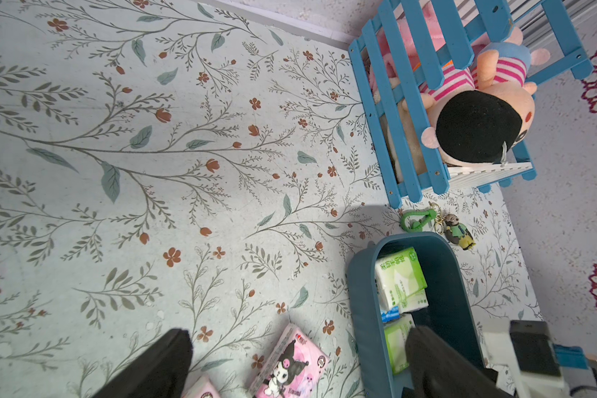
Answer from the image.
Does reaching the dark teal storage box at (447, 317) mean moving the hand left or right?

right

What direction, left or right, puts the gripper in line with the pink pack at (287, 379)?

left

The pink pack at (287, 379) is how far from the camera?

~240 millimetres

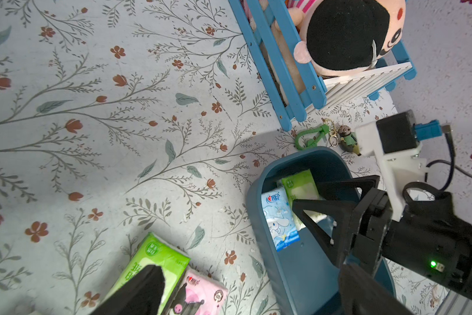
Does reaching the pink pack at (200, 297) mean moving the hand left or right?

left

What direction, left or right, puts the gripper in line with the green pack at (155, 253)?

left

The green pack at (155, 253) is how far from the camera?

~203 millimetres

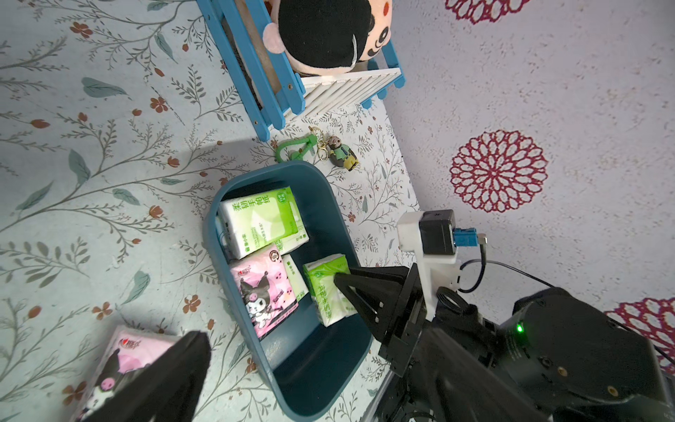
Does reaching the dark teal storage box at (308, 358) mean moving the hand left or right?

left

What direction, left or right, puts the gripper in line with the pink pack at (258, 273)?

left

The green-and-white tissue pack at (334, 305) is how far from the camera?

~286 millimetres

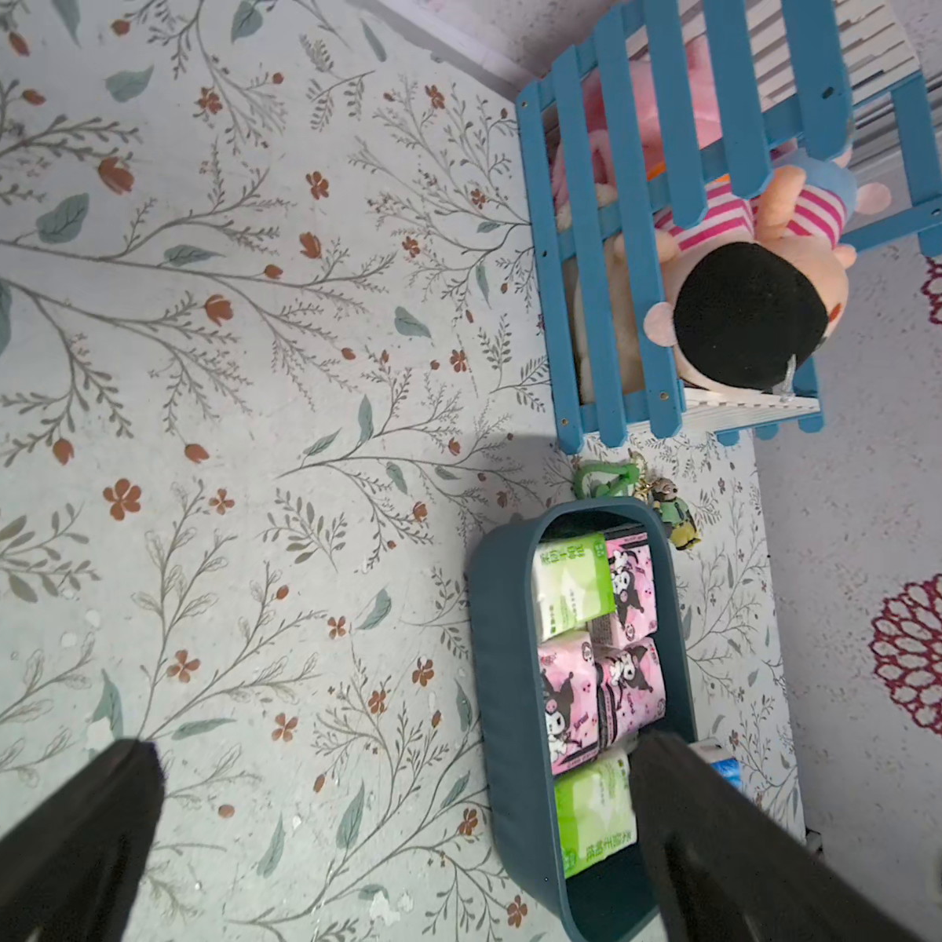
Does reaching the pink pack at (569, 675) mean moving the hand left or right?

right

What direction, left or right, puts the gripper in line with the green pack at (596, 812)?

right

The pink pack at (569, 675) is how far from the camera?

~326 millimetres

